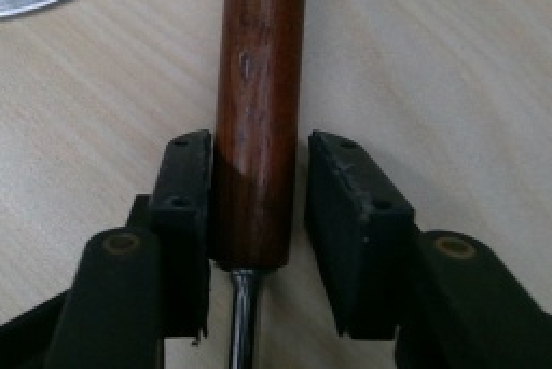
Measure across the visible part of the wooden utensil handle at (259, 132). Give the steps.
Physical size ≈ 1.5 cm
Edge pixels: (217, 130), (297, 135)
Apparent size = √((297 − 217)² + (135 − 130)²) = 80 px
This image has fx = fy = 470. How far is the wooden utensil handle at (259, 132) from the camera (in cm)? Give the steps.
Distance from the camera = focal length × physical size / apparent size = 470 × 1.5 / 80 = 8.8 cm
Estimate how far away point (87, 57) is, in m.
0.12
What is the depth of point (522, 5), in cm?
11.6
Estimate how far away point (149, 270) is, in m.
0.06
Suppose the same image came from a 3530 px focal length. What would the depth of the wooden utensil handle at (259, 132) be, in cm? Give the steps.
Distance from the camera = focal length × physical size / apparent size = 3530 × 1.5 / 80 = 66.2 cm
